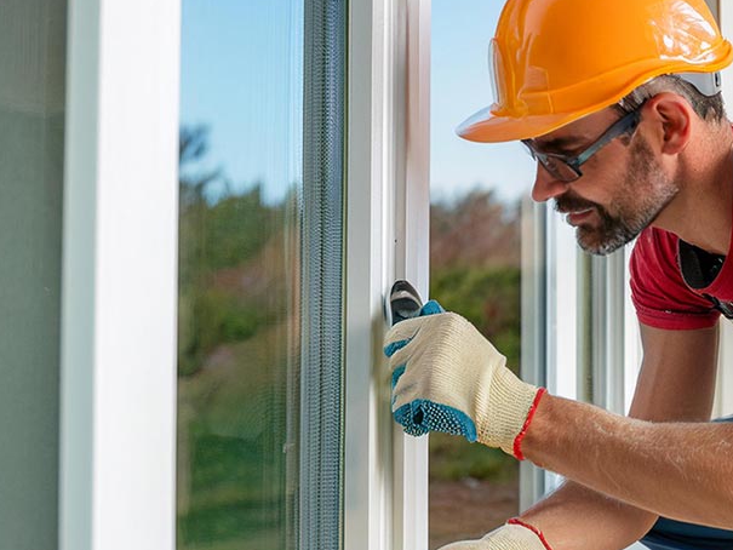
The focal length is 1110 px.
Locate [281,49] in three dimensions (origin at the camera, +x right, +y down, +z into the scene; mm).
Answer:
(-78, -211, 1064)

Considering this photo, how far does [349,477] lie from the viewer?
3.85 ft

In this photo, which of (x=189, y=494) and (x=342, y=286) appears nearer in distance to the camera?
(x=189, y=494)

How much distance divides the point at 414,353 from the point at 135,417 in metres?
0.38

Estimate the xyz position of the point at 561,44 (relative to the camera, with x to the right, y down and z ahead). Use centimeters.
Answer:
(23, -28, 132)

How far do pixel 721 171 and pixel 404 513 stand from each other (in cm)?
64

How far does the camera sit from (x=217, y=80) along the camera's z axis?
3.12 ft

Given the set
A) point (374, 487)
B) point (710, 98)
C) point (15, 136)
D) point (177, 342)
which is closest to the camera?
point (15, 136)

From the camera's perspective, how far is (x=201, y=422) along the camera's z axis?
940 millimetres

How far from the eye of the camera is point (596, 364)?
2781 millimetres

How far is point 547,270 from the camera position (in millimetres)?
2531

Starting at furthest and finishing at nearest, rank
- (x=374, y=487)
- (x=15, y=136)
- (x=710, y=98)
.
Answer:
(x=710, y=98)
(x=374, y=487)
(x=15, y=136)

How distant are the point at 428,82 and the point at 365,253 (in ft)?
0.82

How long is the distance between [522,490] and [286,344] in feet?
4.98

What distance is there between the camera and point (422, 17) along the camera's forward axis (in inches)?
50.8

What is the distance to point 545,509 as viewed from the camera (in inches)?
59.7

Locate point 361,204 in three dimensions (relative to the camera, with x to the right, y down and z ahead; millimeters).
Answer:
(-4, -73, 1167)

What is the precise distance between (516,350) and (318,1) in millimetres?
1355

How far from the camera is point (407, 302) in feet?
3.99

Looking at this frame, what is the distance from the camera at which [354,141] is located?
1180 millimetres

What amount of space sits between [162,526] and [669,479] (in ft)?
1.81

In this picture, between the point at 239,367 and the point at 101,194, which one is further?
the point at 239,367
